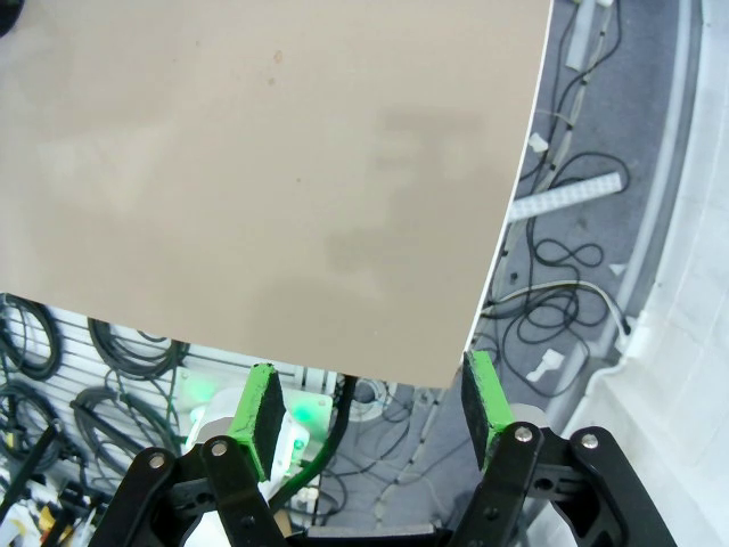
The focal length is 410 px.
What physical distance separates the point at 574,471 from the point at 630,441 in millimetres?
1439

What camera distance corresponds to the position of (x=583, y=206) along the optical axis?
43.86 inches

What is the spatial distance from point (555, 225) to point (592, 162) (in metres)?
0.23

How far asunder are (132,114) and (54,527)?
0.84 meters

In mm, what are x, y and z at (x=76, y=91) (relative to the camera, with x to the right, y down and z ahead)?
(-288, -190, 309)

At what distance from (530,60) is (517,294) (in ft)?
3.22

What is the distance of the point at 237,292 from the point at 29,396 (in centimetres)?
61.4

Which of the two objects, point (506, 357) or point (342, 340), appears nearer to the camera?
point (342, 340)

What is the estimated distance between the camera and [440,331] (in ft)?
1.32

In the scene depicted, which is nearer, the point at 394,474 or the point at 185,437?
the point at 185,437

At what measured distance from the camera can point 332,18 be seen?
0.30 metres

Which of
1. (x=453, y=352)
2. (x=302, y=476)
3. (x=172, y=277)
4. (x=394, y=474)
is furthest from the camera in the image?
(x=394, y=474)

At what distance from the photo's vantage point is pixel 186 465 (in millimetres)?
94

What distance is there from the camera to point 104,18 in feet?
0.93

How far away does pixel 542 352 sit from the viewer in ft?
4.20

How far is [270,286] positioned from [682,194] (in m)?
1.41

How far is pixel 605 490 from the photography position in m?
0.08

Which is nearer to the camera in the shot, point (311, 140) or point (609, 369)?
point (311, 140)

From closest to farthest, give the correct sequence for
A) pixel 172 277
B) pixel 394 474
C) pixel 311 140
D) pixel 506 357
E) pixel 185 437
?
pixel 311 140 → pixel 172 277 → pixel 185 437 → pixel 506 357 → pixel 394 474

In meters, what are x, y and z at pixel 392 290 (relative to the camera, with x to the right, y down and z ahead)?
(0.025, 0.008, 0.387)

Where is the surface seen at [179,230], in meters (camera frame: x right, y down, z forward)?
(-0.176, -0.048, 0.362)

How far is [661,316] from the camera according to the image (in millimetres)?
1147

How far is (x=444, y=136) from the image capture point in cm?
33.7
